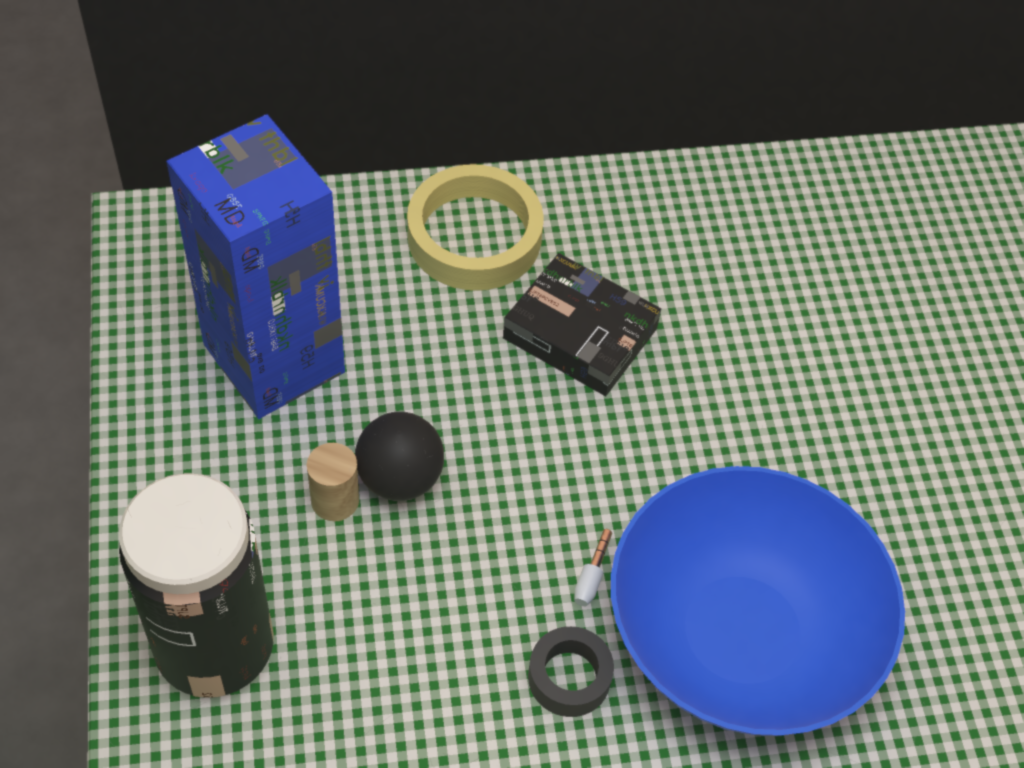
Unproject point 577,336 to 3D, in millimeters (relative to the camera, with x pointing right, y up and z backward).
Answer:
(44, 32, -1030)

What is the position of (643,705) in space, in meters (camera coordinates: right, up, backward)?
(0.079, -0.192, -0.914)

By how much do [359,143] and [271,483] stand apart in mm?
494

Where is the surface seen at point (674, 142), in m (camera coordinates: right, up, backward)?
(0.154, 0.229, -1.452)

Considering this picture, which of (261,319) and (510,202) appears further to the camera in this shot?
(510,202)

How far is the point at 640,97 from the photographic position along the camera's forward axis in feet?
4.572

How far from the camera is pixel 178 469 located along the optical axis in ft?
3.240

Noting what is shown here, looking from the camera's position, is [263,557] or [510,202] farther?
[510,202]

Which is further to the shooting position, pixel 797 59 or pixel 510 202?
pixel 797 59

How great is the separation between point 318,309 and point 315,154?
18.39 inches

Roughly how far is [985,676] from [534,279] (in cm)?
40.3

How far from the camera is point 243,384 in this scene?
99.8 cm

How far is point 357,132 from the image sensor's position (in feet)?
4.521

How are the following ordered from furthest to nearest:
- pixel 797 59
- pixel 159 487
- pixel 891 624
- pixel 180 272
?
pixel 797 59, pixel 180 272, pixel 891 624, pixel 159 487

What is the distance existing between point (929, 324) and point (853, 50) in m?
0.396

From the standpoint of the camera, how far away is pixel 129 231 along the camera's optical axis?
3.588 feet

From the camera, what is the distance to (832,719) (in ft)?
2.815

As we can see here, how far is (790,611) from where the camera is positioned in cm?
94.9

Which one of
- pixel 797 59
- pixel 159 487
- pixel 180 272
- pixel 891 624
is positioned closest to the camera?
pixel 159 487

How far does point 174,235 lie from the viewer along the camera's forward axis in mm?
1094

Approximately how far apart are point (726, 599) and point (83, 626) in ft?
3.731

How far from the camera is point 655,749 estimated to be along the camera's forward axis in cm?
89.9

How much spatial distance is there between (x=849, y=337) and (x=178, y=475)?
0.497 m
